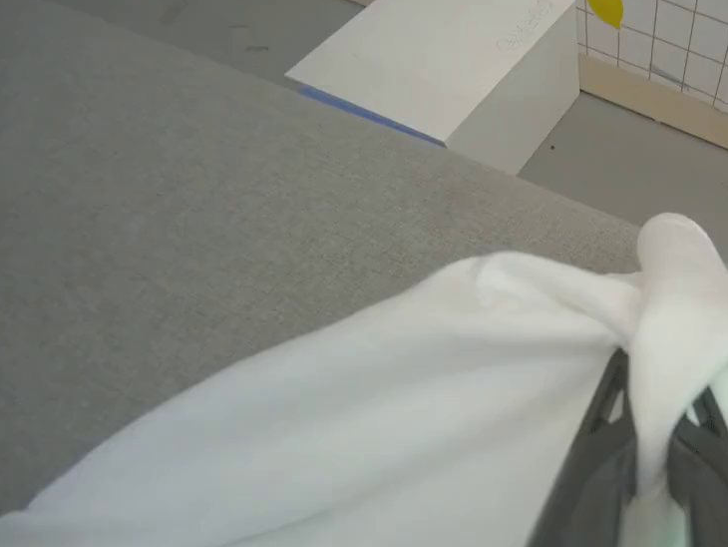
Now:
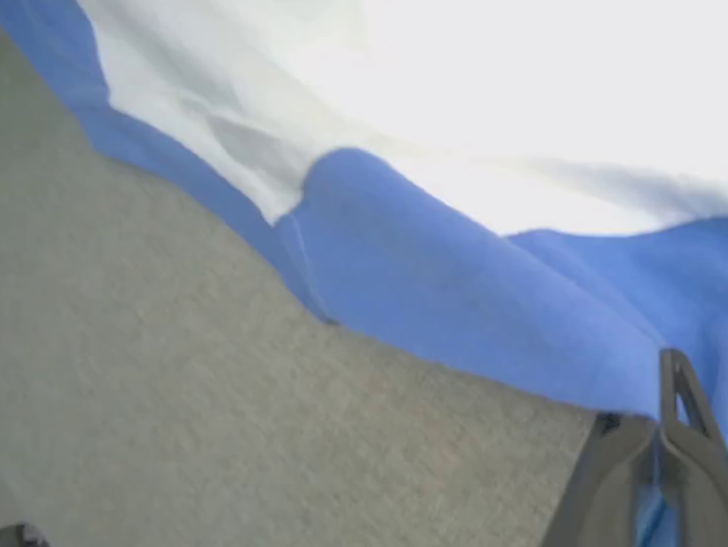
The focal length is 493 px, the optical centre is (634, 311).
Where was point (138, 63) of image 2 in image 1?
out of view
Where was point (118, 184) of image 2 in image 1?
out of view
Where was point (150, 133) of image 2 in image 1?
out of view
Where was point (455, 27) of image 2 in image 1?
out of view
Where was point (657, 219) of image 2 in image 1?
out of view
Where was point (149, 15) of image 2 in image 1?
out of view
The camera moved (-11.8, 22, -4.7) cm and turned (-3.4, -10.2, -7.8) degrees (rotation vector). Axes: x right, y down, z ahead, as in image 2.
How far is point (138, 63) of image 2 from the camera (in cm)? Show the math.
Same point in image 1: out of view, so can't triangulate
Estimated depth ≈ 17.4 cm
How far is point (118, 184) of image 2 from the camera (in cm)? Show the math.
Same point in image 1: out of view, so can't triangulate
Estimated depth ≈ 18.0 cm
